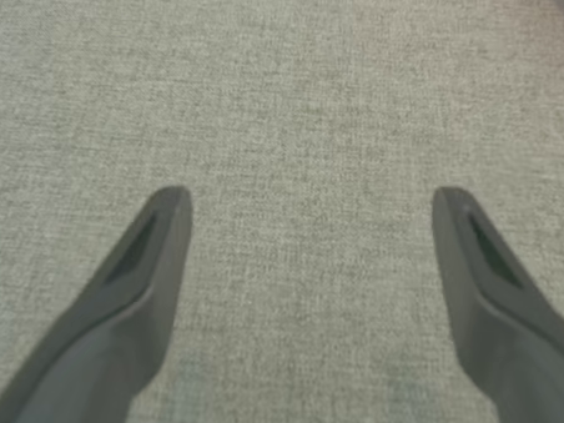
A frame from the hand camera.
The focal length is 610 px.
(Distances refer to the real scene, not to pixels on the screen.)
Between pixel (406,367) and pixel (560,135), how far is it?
85 mm
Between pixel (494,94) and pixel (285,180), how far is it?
72 mm
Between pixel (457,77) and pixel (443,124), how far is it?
21 mm
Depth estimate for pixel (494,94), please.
183 mm
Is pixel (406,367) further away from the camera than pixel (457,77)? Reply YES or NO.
NO
